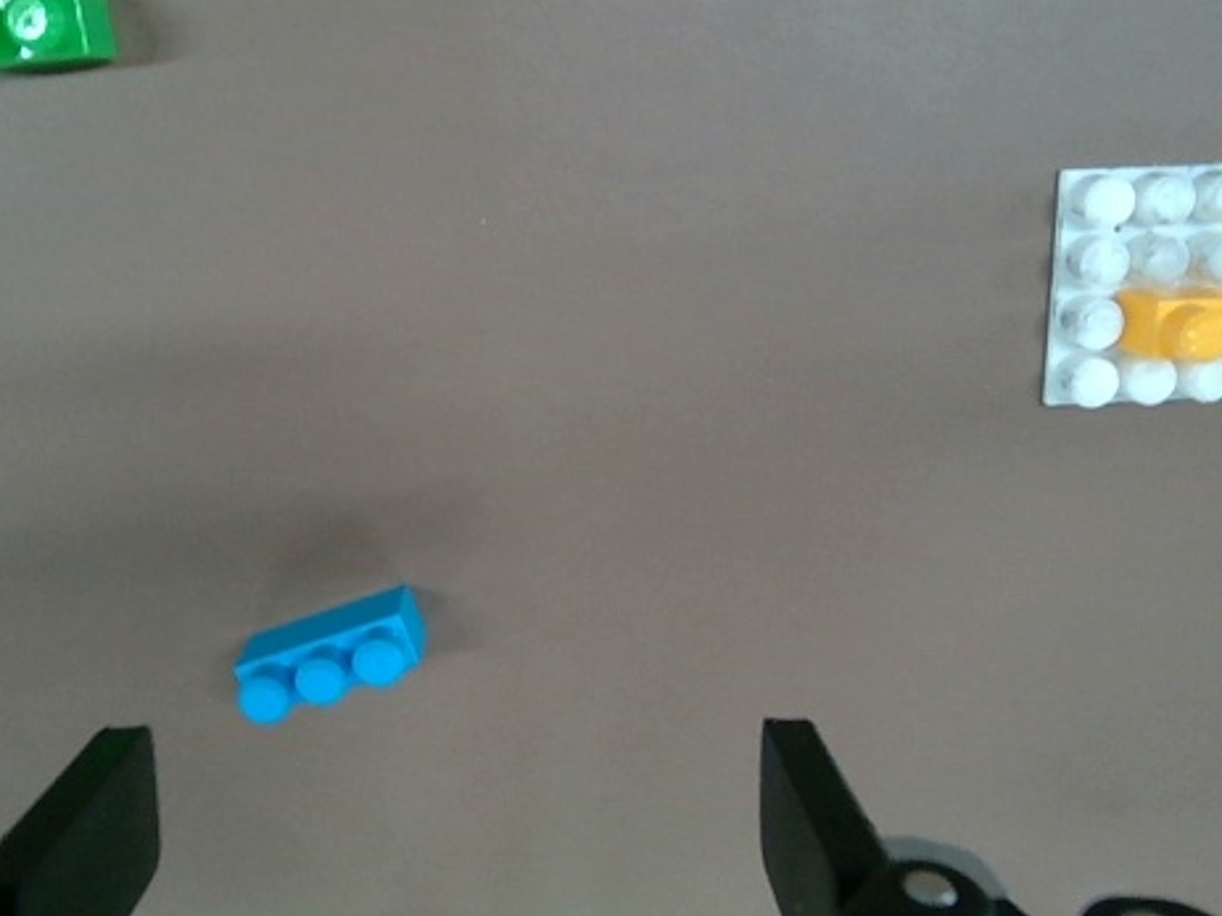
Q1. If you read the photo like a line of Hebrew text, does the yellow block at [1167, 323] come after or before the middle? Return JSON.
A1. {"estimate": "before"}

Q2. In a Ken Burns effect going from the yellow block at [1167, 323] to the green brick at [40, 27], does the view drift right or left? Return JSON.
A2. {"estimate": "left"}

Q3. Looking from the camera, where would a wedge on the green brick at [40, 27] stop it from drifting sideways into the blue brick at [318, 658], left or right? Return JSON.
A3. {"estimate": "right"}

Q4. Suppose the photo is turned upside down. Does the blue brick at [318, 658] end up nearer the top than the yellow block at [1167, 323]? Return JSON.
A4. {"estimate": "yes"}

